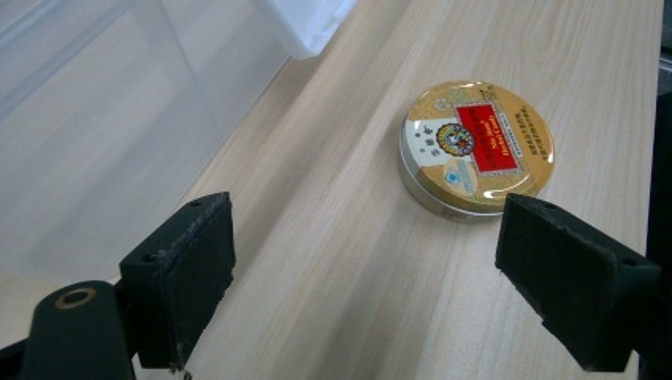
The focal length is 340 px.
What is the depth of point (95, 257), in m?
0.152
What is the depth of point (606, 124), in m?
0.195
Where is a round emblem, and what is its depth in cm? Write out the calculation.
Position in the image: (454, 136)
Opposite edges: (438, 140), (473, 140)
Size in the image = 473 - 438 = 35 px
Real size ≈ 1.6 cm
Distance = focal length × real size / size in the image = 340 × 1.6 / 35 = 15.5 cm
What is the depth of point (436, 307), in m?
0.149
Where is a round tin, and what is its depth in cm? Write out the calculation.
Position in the image: (474, 141)
Opposite edges: (401, 150), (552, 150)
Size in the image = 552 - 401 = 151 px
Real size ≈ 7.0 cm
Distance = focal length × real size / size in the image = 340 × 7.0 / 151 = 15.8 cm
